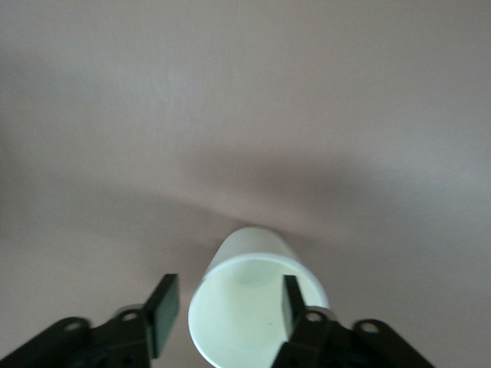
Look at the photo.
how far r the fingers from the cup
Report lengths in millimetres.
40 mm

